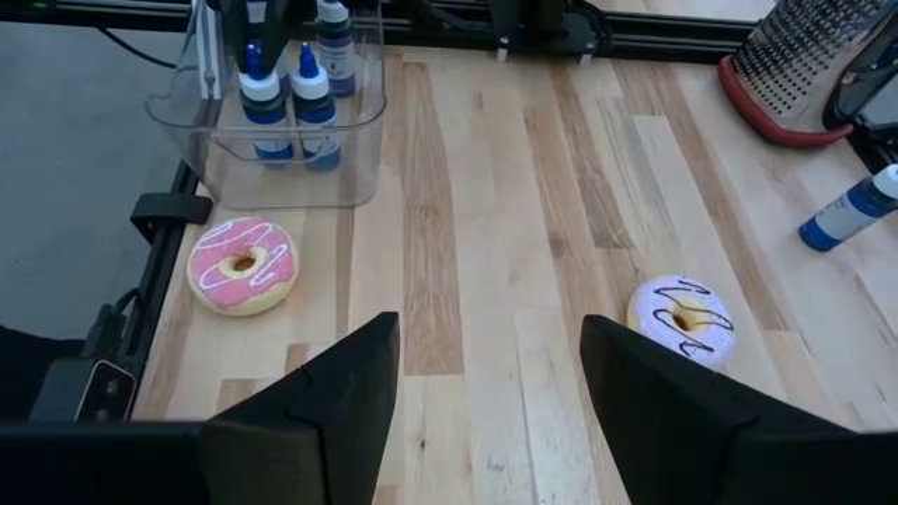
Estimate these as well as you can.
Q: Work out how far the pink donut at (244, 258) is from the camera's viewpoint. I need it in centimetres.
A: 36.5 centimetres
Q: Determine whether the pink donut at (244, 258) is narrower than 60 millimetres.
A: no
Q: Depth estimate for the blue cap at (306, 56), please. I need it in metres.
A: 0.345 metres
